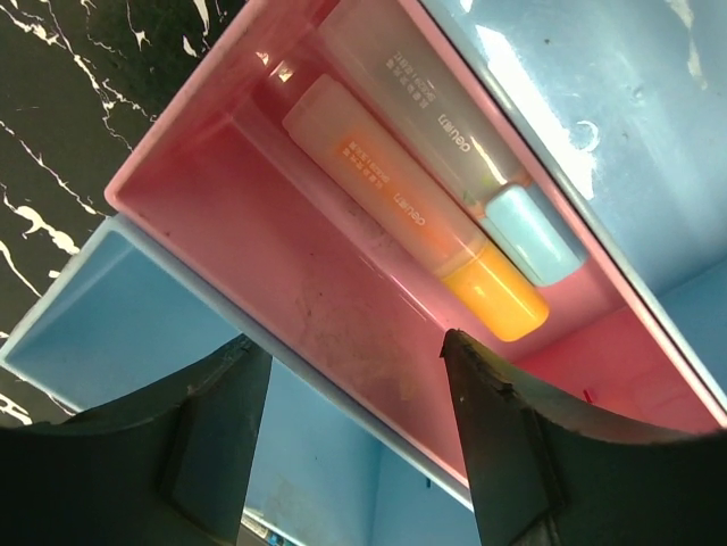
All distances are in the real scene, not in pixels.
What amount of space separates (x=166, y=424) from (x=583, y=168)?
14.8cm

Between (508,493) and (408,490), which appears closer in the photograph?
(508,493)

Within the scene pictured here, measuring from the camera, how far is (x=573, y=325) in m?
0.188

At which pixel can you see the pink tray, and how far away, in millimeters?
(297, 262), 138 millimeters

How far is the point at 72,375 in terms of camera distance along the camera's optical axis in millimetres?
140

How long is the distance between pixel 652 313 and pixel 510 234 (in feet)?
0.181

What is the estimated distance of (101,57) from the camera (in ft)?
0.489

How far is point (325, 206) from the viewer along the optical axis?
6.59 inches

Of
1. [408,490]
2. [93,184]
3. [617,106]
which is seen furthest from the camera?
[408,490]

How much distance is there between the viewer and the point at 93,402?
141mm

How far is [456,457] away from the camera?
0.474 feet

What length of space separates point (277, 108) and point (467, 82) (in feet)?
0.293

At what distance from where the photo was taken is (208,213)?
118 mm

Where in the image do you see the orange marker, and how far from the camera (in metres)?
[397, 199], 0.147 metres

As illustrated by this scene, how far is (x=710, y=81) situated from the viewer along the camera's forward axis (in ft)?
0.445

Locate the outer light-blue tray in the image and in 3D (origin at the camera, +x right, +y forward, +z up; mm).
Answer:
[115, 330], at (-90, 159, -19)

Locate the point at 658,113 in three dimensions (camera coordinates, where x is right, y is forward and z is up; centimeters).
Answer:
(9.5, 14.1, 5.3)

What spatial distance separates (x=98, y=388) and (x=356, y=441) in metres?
0.125

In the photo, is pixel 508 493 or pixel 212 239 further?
pixel 212 239

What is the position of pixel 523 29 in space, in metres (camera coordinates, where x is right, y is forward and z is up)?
(0.047, 0.131, 0.074)
